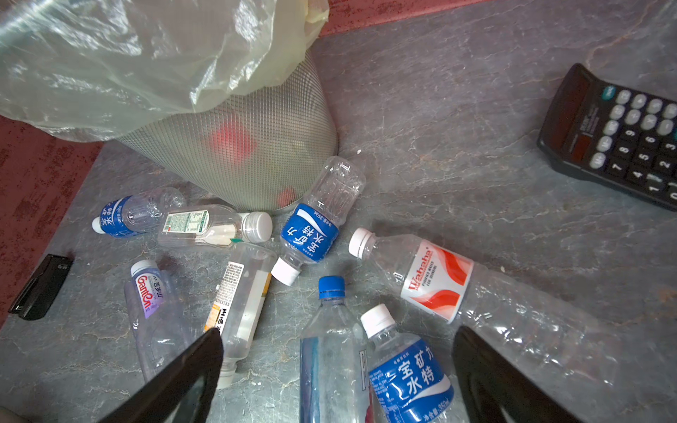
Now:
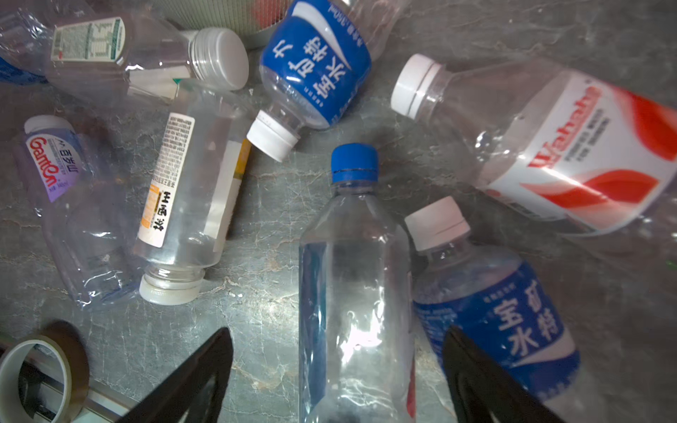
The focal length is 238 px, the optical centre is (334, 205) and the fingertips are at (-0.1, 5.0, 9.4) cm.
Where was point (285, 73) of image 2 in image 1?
[293, 242]
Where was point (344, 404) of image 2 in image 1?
out of view
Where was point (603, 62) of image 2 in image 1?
[459, 223]
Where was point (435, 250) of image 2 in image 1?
[376, 336]
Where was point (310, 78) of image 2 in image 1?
[305, 244]
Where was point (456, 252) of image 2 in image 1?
[389, 338]
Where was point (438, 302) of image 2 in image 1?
[374, 368]
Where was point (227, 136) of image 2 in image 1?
[259, 271]
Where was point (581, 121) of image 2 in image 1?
[425, 267]
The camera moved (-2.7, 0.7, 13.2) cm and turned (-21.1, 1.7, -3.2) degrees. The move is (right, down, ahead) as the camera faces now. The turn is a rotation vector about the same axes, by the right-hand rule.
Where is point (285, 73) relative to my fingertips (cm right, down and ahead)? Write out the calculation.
Match in image 1: (293, 242)
Lens distortion: small, but non-square pixels can throw off triangulation
Depth by eye ≈ 13.8 cm
Right of the camera ≈ -2.8 cm
Down from the camera ≈ -7.2 cm
Offset = (right, down, depth) - fingertips = (-2.8, -7.2, 13.8) - (-0.1, 5.0, 9.4) = (-2.7, -12.2, 4.4) cm
If I closed now, would that point be between the fingertips? no
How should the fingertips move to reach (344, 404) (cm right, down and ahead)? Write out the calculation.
Match in image 1: out of view, so can't triangulate
Depth by eye ≈ 11.6 cm
Right of the camera ≈ 0.5 cm
Down from the camera ≈ 9.1 cm
Offset = (right, down, depth) - fingertips = (0.5, 9.1, 11.6) - (-0.1, 5.0, 9.4) = (0.6, 4.1, 2.2) cm
If I closed now, would that point be between the fingertips? no
